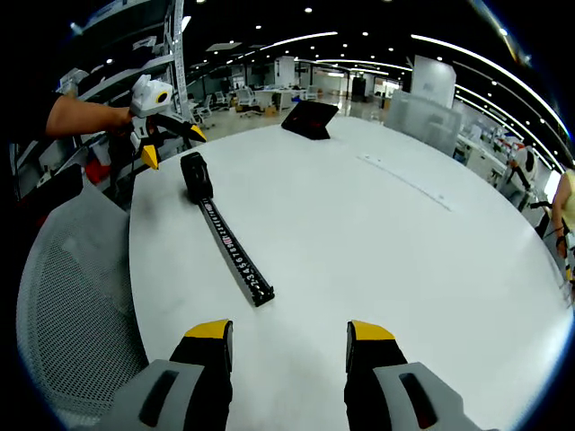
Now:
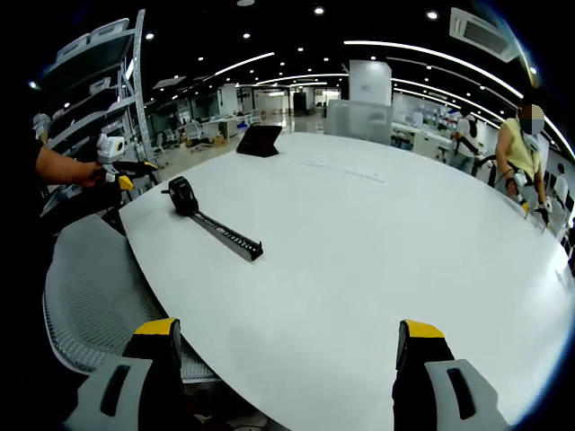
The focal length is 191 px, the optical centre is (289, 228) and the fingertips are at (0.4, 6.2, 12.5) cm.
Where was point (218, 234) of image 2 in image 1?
[222, 246]
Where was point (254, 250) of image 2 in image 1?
[262, 294]
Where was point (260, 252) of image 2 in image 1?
[270, 297]
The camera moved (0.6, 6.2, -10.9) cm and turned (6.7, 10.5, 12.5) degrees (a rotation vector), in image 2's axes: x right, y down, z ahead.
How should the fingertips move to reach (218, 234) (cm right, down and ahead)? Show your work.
In image 1: (222, 246)
Lens distortion: small
With the camera's turn undone = (222, 246) rotated by (-6.7, -10.5, -12.5) degrees = (186, 291)
Parallax in y = 291 - 234 = 57 px
Pixels from centre = 291 - 228 = 63 px
Depth = (focal length × move down - pixels from centre × move ahead) / parallax = (191 × 6.2 - 63 × (-10.9)) / 57 = (1184.2 - (-686.7)) / 57 = 1870.9 / 57 = 32.8 cm
Right of the camera ≈ -12.8 cm
Down from the camera ≈ 1.2 cm
Offset = (right, down, depth) - fingertips = (-12.8, 1.2, 32.8) - (0.4, 6.2, 12.5) = (-13.2, -5.0, 20.3) cm
Between the fingers? no
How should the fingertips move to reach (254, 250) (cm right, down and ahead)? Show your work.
In image 1: (262, 294)
Lens distortion: small
With the camera's turn undone = (262, 294) rotated by (-6.7, -10.5, -12.5) degrees = (242, 332)
Parallax in y = 332 - 250 = 82 px
Pixels from centre = 332 - 228 = 104 px
Depth = (focal length × move down - pixels from centre × move ahead) / parallax = (191 × 6.2 - 104 × (-10.9)) / 82 = (1184.2 - (-1133.6)) / 82 = 2317.8 / 82 = 28.3 cm
Right of the camera ≈ -5.2 cm
Down from the camera ≈ 3.4 cm
Offset = (right, down, depth) - fingertips = (-5.2, 3.4, 28.3) - (0.4, 6.2, 12.5) = (-5.6, -2.8, 15.8) cm
Between the fingers? no
